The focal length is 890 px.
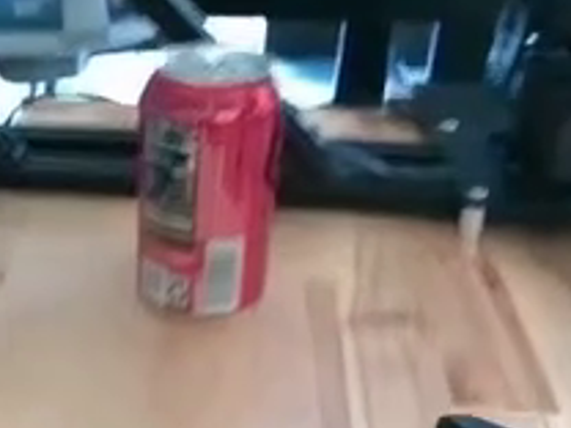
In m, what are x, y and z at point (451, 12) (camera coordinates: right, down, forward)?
(0.148, -0.188, 0.930)

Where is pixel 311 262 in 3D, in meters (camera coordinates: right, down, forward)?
(0.012, 0.027, 0.509)

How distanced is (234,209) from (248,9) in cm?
54.1

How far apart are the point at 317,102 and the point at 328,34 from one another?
0.695 ft

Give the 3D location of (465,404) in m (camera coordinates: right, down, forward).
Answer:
(0.074, 0.083, 0.405)

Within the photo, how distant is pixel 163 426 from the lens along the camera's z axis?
36.7 cm

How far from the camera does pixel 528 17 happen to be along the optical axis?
550 mm

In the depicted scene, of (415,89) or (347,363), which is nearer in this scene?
(347,363)

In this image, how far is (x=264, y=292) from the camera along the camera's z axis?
47.4 centimetres

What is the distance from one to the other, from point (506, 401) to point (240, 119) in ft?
0.549

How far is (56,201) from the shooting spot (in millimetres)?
555

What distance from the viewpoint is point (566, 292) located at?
501 mm

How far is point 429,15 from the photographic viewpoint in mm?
928

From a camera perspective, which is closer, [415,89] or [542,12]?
[542,12]

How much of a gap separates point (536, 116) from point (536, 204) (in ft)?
0.164

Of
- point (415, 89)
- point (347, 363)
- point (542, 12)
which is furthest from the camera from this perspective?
point (415, 89)

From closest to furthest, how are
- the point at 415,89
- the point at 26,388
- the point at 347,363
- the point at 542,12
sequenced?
1. the point at 26,388
2. the point at 347,363
3. the point at 542,12
4. the point at 415,89

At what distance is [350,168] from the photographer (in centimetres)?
57.1

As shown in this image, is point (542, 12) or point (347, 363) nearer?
point (347, 363)

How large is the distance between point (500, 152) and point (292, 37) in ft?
1.268

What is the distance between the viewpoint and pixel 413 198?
0.567 metres

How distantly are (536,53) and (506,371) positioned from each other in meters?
0.193

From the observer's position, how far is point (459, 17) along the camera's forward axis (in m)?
0.934
